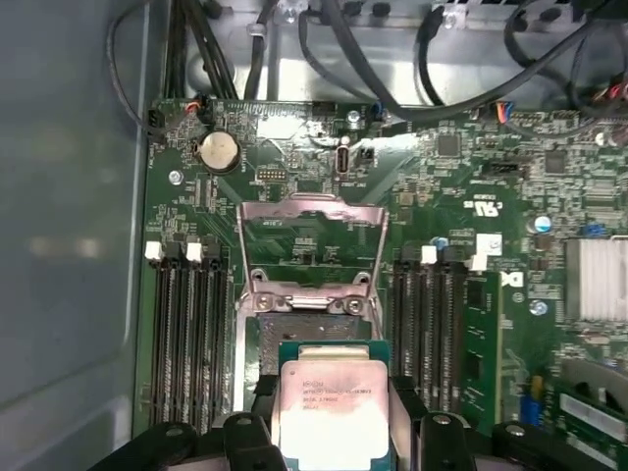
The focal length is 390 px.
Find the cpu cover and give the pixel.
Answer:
(311,205)

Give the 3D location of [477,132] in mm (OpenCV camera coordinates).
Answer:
(90, -58, 210)

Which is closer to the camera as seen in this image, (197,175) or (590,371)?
(590,371)

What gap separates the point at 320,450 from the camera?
154 millimetres

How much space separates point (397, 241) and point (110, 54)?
16.2cm

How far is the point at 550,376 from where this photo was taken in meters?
0.202

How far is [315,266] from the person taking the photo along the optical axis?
0.676 feet

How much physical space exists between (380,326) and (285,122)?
0.393ft

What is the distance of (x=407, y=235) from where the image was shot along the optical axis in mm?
207

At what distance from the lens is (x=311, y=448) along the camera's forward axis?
15.4 centimetres

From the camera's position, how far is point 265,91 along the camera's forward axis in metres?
0.226

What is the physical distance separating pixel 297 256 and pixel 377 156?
0.069 metres

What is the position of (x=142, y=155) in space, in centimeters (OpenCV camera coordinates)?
(-9.0, -4.5, 20.7)

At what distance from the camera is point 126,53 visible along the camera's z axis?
0.614ft

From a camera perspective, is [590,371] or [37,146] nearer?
[37,146]

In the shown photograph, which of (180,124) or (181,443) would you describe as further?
(180,124)

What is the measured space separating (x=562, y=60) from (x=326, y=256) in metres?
0.166

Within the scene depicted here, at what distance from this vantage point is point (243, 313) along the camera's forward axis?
202 mm
